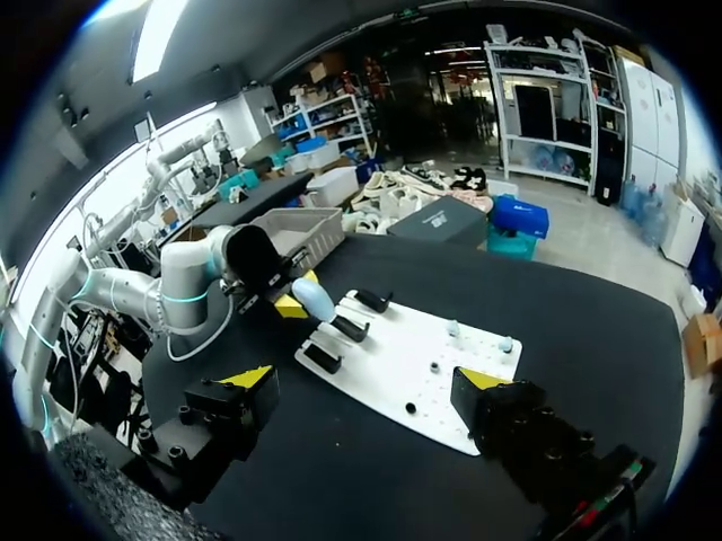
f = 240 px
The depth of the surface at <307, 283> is 25 cm.
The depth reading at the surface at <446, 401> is 24 cm.
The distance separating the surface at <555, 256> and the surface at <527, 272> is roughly 144 cm.
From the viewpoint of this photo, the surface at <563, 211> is 164 cm away.
